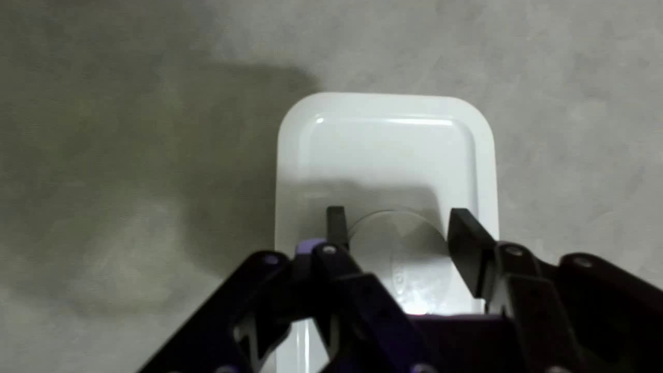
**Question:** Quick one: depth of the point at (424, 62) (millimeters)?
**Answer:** About 356 mm

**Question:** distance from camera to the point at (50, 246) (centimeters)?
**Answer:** About 30.3 cm

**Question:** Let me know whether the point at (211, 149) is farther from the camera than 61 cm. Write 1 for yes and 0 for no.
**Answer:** 0

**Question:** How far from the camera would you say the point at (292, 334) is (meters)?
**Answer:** About 0.161 m

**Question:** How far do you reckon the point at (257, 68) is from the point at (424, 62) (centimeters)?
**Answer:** About 15.4 cm

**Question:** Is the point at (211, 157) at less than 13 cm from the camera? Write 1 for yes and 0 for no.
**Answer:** 0

